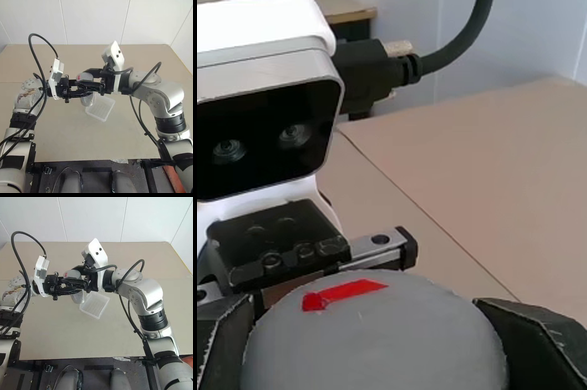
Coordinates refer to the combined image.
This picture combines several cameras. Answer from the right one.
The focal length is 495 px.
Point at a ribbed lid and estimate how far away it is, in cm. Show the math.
Pixel: (373, 384)
Edges: (242, 389), (505, 389)
Apparent size = 505 - 242 = 263 px
Real size: about 4.3 cm
Distance = focal length * real size / apparent size = 495 * 4.3 / 263 = 8.1 cm
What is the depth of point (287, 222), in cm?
14.9
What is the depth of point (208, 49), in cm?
11.0
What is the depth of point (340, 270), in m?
0.143
